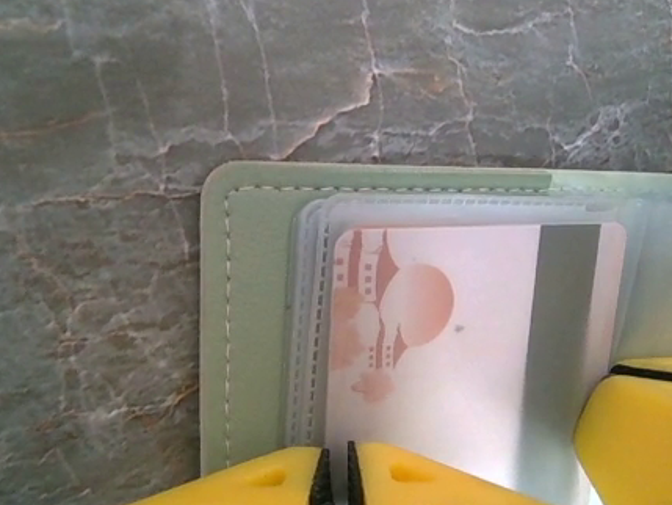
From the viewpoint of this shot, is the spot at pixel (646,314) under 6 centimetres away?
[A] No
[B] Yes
A
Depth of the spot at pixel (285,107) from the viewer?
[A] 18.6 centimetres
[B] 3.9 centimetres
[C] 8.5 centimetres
C
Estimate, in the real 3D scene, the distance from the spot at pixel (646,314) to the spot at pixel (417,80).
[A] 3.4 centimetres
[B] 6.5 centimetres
B
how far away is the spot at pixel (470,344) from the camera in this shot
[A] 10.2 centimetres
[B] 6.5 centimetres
A
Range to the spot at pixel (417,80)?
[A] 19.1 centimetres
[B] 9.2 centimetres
B
